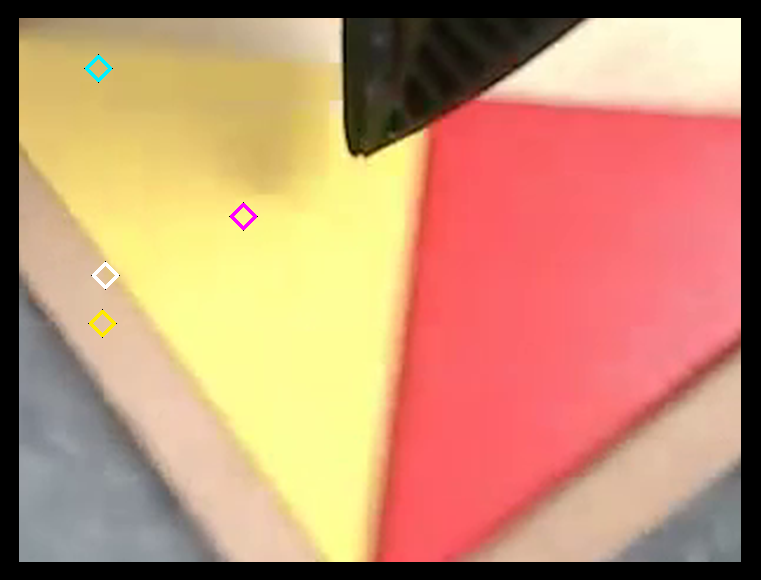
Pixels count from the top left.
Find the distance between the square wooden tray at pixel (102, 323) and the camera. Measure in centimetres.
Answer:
approximately 14.1 cm
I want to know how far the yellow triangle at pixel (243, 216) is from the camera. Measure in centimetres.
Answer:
approximately 14.3 cm
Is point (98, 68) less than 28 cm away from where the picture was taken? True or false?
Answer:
true
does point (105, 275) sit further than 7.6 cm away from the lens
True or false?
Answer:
true
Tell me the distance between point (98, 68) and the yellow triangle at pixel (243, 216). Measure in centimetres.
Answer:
approximately 3.0 cm
